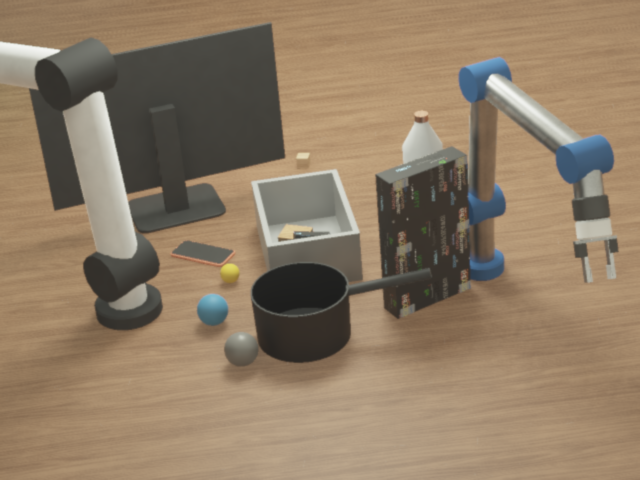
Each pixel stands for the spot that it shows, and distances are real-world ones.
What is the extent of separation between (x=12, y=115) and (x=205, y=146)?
2.822ft

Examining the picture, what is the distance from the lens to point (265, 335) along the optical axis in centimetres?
269.6

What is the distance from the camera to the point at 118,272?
9.084 feet

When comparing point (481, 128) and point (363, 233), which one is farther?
point (363, 233)

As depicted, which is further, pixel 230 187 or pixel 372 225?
pixel 230 187

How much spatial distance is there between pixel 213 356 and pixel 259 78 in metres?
0.76

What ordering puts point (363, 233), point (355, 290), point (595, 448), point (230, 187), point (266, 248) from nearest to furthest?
point (595, 448) < point (355, 290) < point (266, 248) < point (363, 233) < point (230, 187)

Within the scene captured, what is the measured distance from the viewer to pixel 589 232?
2471mm

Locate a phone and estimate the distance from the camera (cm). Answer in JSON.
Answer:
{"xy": [203, 253], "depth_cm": 306.9}

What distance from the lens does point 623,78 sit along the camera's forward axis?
146.05 inches

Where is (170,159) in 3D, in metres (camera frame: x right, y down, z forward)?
(-0.352, -0.190, 3.170)

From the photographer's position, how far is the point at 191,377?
267.9 centimetres

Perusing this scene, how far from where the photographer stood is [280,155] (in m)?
3.29

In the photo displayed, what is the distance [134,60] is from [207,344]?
709 mm

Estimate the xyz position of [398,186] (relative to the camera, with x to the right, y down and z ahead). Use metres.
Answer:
(0.154, -0.105, 2.645)

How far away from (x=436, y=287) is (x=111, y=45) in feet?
5.91

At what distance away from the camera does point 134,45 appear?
4.19 metres

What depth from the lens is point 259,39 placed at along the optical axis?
123.17 inches
